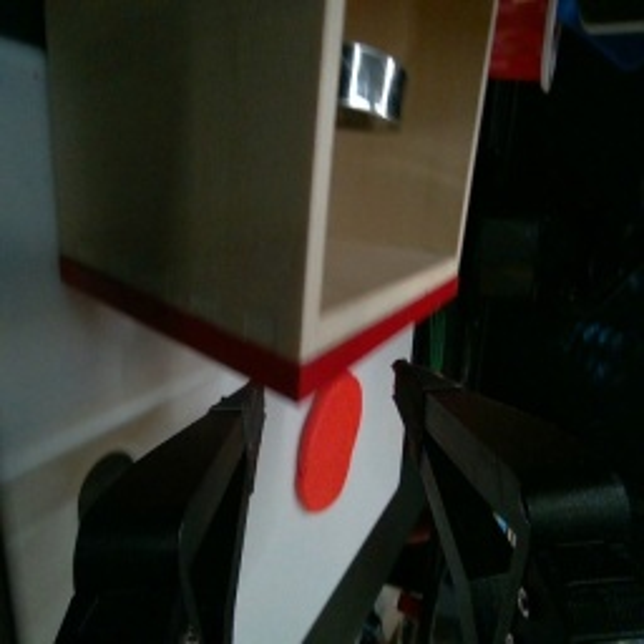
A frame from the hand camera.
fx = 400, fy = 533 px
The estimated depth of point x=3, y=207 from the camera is 4.4 inches.
